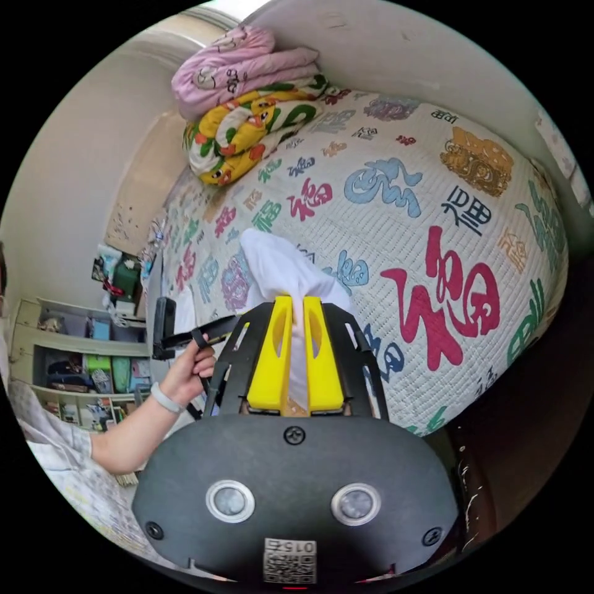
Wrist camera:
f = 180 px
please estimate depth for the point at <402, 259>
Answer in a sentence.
From where the picture was taken, the point at <402, 259> is about 24.1 cm away.
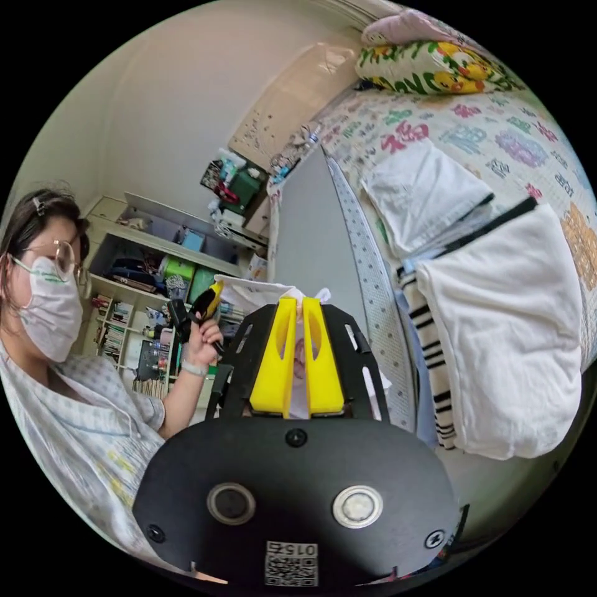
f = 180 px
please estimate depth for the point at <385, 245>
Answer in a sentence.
From where the picture was taken, the point at <385, 245> is about 48.0 cm away.
